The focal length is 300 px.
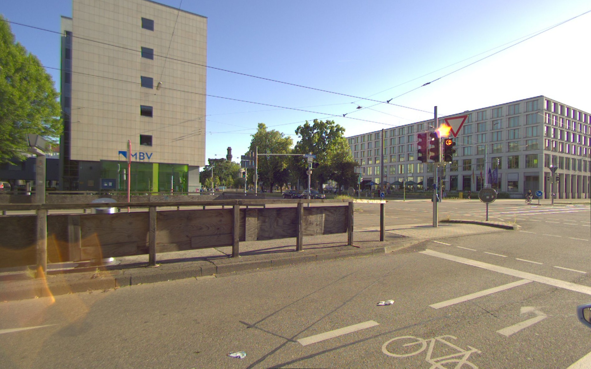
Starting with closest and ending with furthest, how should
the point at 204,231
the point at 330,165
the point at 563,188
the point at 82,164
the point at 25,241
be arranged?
the point at 25,241
the point at 204,231
the point at 82,164
the point at 330,165
the point at 563,188

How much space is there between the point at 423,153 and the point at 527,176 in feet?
268

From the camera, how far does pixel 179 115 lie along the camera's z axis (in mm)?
37596

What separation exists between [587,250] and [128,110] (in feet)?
129

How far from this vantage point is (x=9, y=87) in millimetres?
21863

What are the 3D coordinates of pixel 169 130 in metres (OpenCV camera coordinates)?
(-15.63, -6.66, 37.04)

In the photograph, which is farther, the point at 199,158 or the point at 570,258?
the point at 199,158

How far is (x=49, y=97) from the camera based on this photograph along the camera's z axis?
28.2 meters

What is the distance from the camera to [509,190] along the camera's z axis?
7496 cm

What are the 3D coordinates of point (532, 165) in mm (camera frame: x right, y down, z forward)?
(54857, -4801, 70704)

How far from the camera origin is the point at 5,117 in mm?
23824

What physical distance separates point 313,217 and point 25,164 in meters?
69.9

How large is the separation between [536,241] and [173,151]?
36.6 m

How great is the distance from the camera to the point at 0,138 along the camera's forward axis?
25.6 metres

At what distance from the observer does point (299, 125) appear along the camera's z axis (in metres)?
66.8

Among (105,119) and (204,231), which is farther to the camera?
(105,119)

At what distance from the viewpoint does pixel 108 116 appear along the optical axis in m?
33.9

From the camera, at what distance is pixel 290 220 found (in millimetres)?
6420

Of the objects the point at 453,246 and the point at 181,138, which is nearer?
the point at 453,246

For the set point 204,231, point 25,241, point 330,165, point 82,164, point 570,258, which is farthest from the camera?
point 330,165

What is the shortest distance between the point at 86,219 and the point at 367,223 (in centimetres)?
1005

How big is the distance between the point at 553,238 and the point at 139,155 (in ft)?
123

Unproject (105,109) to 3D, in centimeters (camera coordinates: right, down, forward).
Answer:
(-2137, -829, 3370)
